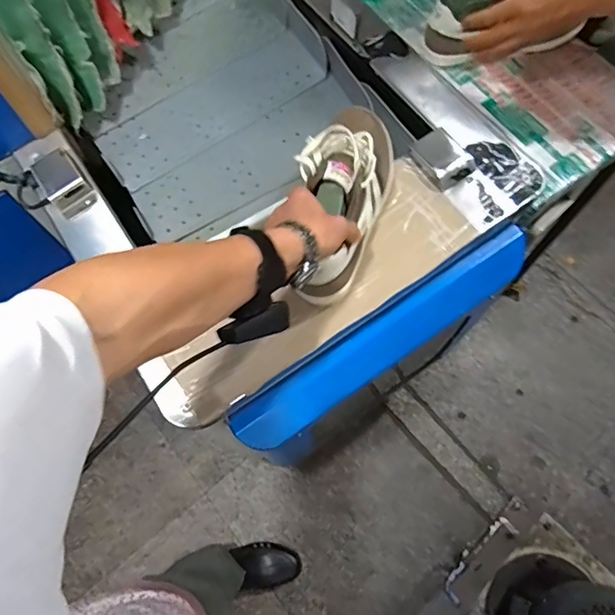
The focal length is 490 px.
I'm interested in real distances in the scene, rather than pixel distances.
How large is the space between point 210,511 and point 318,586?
0.32m

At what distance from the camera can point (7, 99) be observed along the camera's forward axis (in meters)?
0.64

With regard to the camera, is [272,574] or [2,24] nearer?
[2,24]

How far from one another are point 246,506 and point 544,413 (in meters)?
0.82

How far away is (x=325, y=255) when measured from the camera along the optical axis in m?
0.50

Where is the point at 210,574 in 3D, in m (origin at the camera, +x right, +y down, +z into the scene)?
(-0.196, 0.539, 0.987)

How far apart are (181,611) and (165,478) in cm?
65.8

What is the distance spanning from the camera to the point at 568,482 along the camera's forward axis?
1223mm

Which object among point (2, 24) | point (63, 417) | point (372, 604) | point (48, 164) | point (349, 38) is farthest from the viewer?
point (372, 604)

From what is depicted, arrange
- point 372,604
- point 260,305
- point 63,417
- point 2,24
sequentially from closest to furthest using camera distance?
point 63,417, point 260,305, point 2,24, point 372,604

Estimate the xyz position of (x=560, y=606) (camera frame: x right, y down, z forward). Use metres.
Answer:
(0.398, 0.470, 0.769)

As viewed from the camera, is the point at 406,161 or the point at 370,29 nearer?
the point at 406,161

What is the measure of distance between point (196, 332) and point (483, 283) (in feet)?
1.51

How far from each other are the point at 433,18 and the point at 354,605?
122.8 cm

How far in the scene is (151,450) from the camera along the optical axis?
4.259ft

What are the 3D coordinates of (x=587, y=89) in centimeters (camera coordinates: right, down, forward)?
(47.3, -36.7, 82.6)

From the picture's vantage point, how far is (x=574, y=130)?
31.11 inches

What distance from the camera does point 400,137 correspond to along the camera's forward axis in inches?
27.09

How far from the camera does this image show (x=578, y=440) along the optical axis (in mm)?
1268

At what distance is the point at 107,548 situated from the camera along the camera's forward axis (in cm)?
120.9

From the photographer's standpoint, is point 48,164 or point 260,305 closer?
point 260,305

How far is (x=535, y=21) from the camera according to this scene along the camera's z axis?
2.246 ft

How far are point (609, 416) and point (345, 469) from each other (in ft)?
2.33
